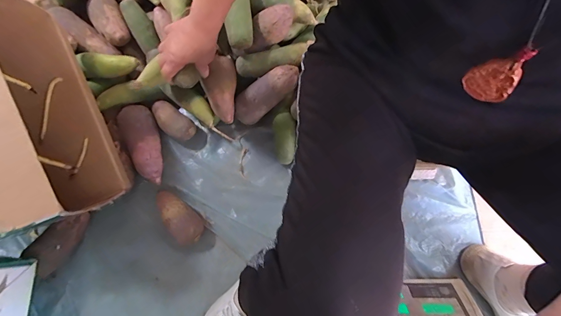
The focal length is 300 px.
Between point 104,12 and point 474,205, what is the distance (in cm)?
93.5

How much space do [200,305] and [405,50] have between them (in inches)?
23.73

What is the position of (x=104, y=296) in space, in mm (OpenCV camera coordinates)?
(-378, 298, 642)

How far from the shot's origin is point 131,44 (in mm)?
710

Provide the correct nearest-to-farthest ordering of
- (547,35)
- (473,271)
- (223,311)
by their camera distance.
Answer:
(547,35), (223,311), (473,271)

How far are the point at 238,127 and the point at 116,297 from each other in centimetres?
45.8

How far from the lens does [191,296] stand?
626mm

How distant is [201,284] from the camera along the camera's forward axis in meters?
0.632

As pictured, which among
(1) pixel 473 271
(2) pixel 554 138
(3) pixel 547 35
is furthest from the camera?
(1) pixel 473 271

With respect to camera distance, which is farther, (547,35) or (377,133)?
(377,133)

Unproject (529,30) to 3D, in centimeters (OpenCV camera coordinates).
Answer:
(15.9, -8.1, 19.0)

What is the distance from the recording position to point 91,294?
642mm

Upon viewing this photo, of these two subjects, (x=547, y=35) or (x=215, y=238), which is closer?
(x=547, y=35)

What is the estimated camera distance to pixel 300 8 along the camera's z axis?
2.245 ft

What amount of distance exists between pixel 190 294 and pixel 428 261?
0.508 metres

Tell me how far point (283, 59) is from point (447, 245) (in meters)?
0.543

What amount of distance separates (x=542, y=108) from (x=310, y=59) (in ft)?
0.853

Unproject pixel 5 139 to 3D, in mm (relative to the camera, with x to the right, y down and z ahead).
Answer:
(-402, -26, 436)

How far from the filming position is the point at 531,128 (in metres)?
0.298

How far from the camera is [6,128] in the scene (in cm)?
43.6

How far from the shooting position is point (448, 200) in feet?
2.187

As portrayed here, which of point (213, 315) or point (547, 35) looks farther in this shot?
point (213, 315)

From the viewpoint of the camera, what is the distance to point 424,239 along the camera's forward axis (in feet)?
2.143
